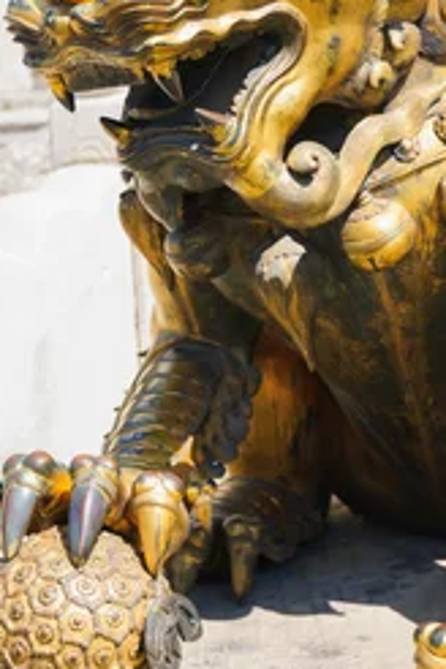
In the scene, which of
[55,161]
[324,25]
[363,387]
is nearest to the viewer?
[324,25]

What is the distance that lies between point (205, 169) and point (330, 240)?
223mm

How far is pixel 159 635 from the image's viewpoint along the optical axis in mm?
1697

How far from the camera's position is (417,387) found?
195cm

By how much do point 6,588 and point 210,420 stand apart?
0.44 metres

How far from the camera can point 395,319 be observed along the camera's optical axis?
1862 mm

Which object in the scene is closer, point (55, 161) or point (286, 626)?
point (286, 626)

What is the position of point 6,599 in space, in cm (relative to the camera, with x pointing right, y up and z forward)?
(-24, -30, 171)

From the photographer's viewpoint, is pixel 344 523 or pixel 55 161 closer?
pixel 344 523

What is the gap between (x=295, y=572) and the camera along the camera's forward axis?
229cm

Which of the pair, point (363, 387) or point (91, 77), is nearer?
point (91, 77)

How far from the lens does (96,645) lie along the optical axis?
1.68m

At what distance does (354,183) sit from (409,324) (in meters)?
0.23

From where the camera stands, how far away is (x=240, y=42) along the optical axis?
5.38ft

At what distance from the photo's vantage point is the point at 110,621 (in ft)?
5.51

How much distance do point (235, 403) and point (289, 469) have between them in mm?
262

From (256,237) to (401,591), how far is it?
2.00ft

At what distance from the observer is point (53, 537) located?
1.78 m

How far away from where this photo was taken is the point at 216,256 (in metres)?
1.92

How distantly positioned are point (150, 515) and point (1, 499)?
19cm

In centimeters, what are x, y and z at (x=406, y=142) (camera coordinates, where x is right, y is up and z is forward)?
(22, 23, 177)

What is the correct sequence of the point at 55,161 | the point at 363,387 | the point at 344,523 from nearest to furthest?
1. the point at 363,387
2. the point at 344,523
3. the point at 55,161

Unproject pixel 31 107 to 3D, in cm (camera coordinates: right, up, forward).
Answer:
(-93, 111, 736)
